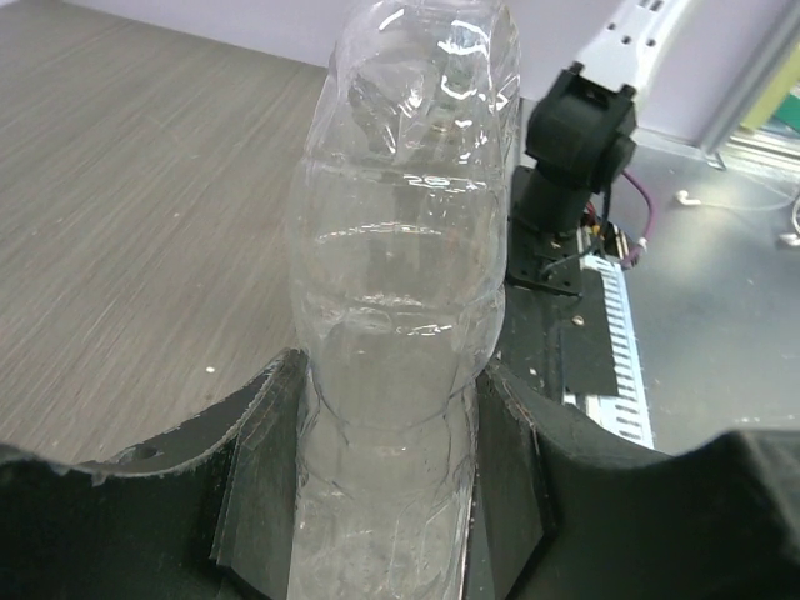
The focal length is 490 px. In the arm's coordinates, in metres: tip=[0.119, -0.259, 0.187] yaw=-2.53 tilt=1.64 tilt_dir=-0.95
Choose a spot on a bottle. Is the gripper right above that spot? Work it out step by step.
Bottle: pixel (398, 209)
Where the gripper would land: (390, 362)
Offset right in the picture ≈ -0.005 m
Offset up in the picture ≈ 0.003 m
Picture right, in the arm's axes = (cos(yaw), sin(yaw)) = (cos(-2.53), sin(-2.53)) = (-0.819, -0.574)
Picture up, in the arm's axes = (-sin(yaw), cos(yaw)) = (0.574, -0.819)
Move = offset right * picture right + offset up * picture up = -0.005 * (-0.819, -0.574) + 0.003 * (0.574, -0.819) = (0.006, 0.000) m
Target = tip + move = (0.119, -0.259) + (0.006, 0.000) = (0.125, -0.259) m
Length of the move = sqrt(0.006^2 + 0.000^2) = 0.006 m
Lined up (within 0.02 m)? 0.006 < 0.02, so yes
